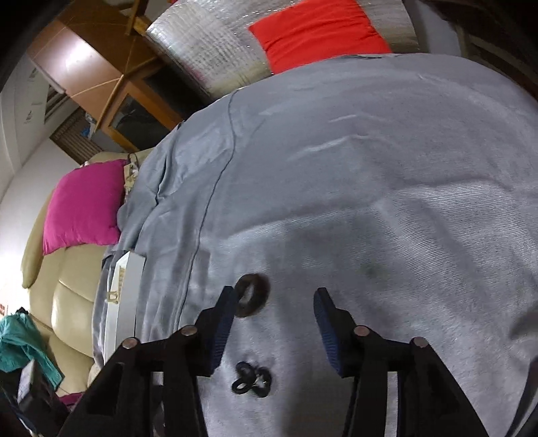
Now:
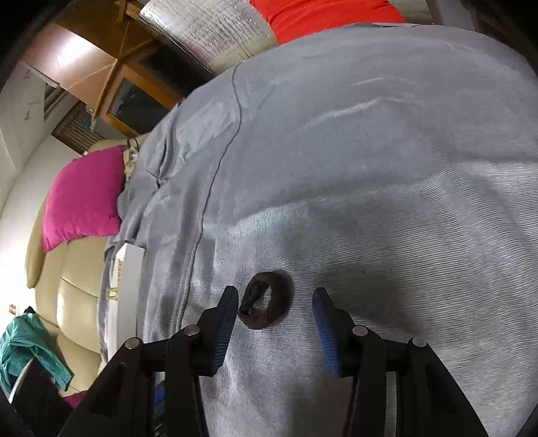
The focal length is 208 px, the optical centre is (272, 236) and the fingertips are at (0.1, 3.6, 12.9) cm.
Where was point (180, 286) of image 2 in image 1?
[179, 289]
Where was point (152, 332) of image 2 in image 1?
[152, 331]
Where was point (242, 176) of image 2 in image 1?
[234, 198]
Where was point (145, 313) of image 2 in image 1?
[144, 315]
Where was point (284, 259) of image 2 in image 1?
[268, 267]
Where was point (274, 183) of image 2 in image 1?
[261, 205]
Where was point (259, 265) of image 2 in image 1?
[248, 272]
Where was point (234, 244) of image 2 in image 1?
[227, 254]
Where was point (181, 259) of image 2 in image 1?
[180, 267]
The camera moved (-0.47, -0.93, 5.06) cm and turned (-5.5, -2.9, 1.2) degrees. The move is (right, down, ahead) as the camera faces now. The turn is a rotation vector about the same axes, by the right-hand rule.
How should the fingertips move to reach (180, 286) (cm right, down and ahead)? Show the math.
Same point in image 1: (179, 289)
Lens distortion: too large to triangulate
Depth ≈ 23.3 cm
Right of the camera ≈ -11.3 cm
Down from the camera ≈ 6.1 cm
From the fingertips = (right, down, depth) - fingertips = (-11.3, 6.1, 23.3) - (0.1, 3.6, 12.9) = (-11.4, 2.5, 10.4) cm
Between the fingers? no
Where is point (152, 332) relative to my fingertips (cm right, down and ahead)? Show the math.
Same point in image 1: (152, 331)
Lens distortion: large, but it has little effect on this depth
Corrected for the turn = (152, 331) rotated by (5.5, 2.9, -1.2) degrees = (171, 308)
Shift in y = 308 - 332 = -24 px
Pixels from centre = 308 - 236 = 72 px
Depth = (focal length * move down - pixels from centre * move ahead) / shift = (208 * (-0.93) - 72 * 5.06) / (-24) = (-193.44 - 364.32) / (-24) = -557.76 / (-24) = 23.2 cm
Right of the camera ≈ -16.7 cm
Down from the camera ≈ 13.4 cm
From the fingertips = (right, down, depth) - fingertips = (-16.7, 13.4, 23.2) - (0.1, 3.6, 12.9) = (-16.8, 9.8, 10.3) cm
Between the fingers? no
